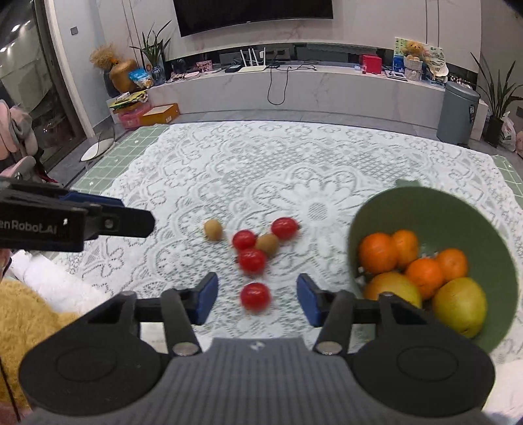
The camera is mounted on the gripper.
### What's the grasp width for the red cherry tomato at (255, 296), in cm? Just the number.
3.2

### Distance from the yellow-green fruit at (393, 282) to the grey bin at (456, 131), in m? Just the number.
1.564

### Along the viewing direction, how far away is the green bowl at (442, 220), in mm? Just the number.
232

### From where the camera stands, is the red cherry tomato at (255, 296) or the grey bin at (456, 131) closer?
red cherry tomato

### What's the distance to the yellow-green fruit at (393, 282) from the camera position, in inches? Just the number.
7.4

